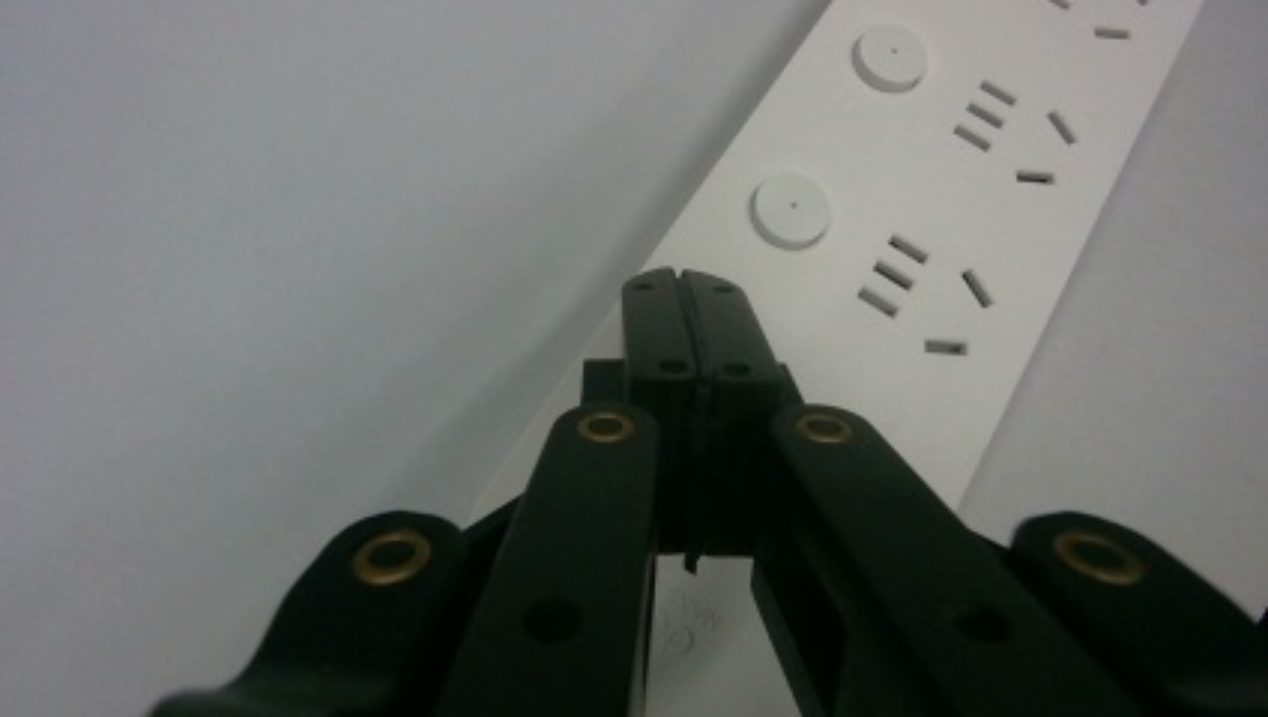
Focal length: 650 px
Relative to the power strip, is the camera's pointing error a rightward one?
No.
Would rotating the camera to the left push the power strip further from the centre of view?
Yes.
